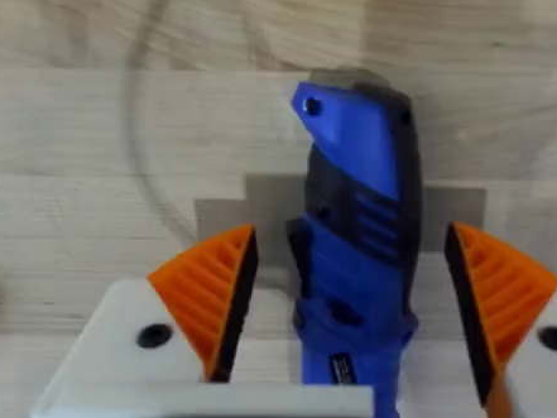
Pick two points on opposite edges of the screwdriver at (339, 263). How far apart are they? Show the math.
Real size: about 4.9 cm
Opposite edges: (296, 262), (416, 266)
Apparent size = sqrt((416 - 296)^2 + (266 - 262)^2) = 120 px
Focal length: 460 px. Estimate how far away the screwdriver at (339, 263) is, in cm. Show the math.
Distance = focal length * real size / apparent size = 460 * 4.9 / 120 = 18.8 cm
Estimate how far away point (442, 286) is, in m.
0.229
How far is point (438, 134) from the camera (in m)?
0.197
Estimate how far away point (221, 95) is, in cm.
19.0
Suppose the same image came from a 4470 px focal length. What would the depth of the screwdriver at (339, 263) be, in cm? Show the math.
Distance = focal length * real size / apparent size = 4470 * 4.9 / 120 = 182.5 cm
